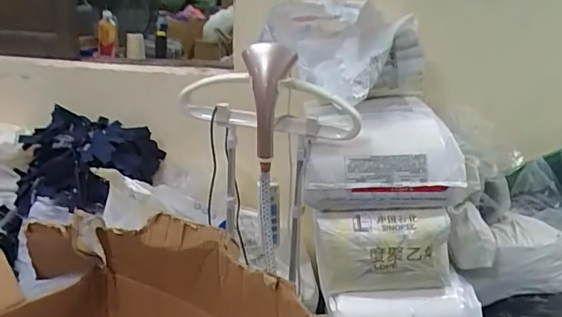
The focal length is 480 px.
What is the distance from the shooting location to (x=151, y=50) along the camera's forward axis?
180.5cm

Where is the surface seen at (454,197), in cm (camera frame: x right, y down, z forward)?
(40.8, 9.1, 113.9)

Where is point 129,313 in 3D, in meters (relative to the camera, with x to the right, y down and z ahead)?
(-0.317, 0.326, 1.018)

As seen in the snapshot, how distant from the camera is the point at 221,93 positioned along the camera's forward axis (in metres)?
1.09

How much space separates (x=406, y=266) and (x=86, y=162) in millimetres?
893

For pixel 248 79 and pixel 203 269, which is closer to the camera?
pixel 203 269

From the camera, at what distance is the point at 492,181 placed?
52.65 inches

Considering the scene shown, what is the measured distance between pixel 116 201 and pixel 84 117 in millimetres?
294

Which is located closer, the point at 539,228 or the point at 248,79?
the point at 248,79

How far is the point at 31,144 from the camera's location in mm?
1389

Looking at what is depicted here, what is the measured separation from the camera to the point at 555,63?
1.49 meters

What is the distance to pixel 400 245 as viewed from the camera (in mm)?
1136

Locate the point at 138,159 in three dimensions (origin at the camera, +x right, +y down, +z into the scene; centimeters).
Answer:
(-41.9, 0.3, 142.8)

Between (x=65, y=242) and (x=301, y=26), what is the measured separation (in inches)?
29.36

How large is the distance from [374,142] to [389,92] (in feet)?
0.76

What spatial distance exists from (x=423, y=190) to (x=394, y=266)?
198mm

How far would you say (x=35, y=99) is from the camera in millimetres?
1403

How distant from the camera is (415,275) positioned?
46.31 inches

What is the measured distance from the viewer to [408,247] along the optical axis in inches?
44.84

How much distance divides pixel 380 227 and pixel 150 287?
54.1 cm

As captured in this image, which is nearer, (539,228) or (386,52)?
(386,52)

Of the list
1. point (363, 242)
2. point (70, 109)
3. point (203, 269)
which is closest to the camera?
point (203, 269)

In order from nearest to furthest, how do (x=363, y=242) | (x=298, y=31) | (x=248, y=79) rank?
(x=248, y=79)
(x=363, y=242)
(x=298, y=31)
